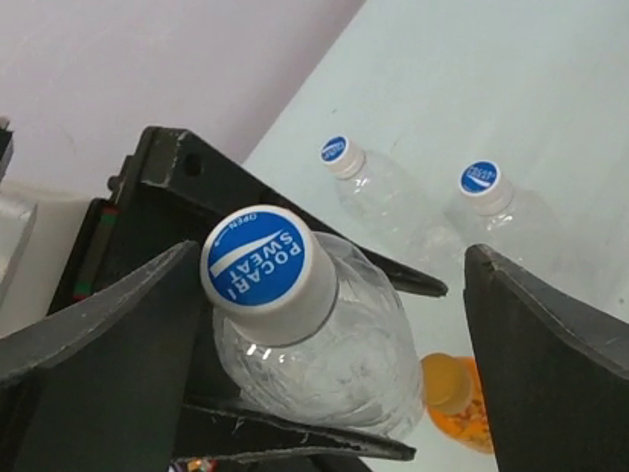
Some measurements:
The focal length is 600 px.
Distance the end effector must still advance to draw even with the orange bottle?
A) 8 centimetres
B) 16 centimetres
A
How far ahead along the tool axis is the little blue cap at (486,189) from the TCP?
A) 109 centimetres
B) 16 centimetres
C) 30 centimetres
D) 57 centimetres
B
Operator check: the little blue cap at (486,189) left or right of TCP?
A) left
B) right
B
